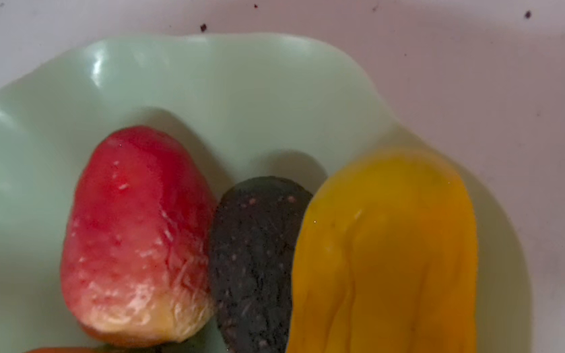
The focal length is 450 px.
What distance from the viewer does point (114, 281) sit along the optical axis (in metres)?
0.162

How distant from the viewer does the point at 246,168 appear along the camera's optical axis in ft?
0.618

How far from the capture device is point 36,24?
0.258m

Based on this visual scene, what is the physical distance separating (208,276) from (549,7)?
17.3 centimetres

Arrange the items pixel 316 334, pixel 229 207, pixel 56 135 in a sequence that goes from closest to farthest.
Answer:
1. pixel 316 334
2. pixel 229 207
3. pixel 56 135

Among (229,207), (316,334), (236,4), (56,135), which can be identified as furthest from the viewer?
(236,4)

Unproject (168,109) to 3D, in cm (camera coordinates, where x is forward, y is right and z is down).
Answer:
(18.0, -4.1, -2.3)

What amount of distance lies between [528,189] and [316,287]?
114mm

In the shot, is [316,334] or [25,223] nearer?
[316,334]

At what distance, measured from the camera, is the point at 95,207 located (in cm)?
16.6

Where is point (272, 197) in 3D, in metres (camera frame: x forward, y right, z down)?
(0.153, -0.002, 0.007)

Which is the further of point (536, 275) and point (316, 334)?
point (536, 275)

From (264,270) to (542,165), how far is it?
11.8 centimetres

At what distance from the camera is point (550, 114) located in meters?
0.173

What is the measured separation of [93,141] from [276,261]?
0.304 feet

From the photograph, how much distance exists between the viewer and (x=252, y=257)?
0.148m

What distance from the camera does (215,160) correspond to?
0.189 m

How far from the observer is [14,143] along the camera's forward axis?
0.187 meters

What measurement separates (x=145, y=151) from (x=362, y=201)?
0.300 ft

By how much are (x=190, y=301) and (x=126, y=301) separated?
0.020 m

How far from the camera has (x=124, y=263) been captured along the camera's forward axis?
0.162 meters

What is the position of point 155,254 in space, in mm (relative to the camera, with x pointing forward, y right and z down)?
(161, -41, 25)

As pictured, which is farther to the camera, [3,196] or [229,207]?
[3,196]
